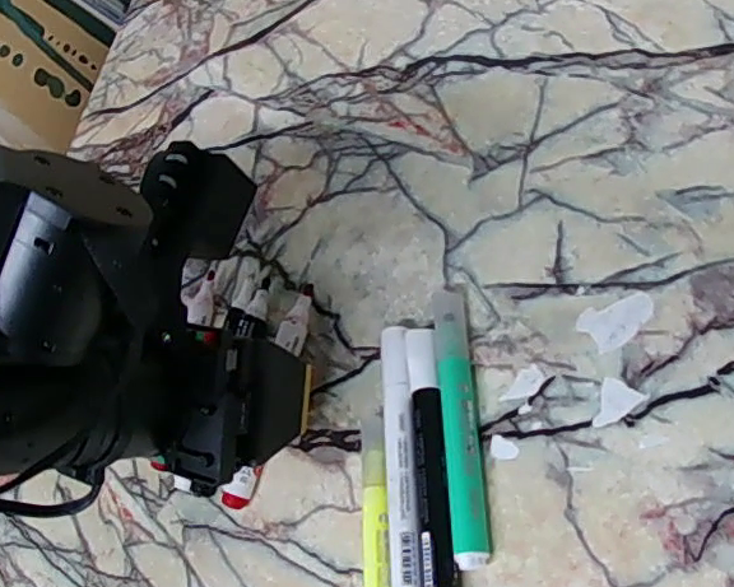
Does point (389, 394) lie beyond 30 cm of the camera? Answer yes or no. yes
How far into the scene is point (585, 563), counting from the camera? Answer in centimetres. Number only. 32.5
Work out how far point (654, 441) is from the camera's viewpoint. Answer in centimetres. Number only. 32.7
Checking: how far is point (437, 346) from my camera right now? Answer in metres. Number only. 0.403
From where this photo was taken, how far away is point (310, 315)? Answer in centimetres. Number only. 48.4
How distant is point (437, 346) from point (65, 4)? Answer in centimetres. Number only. 69.7
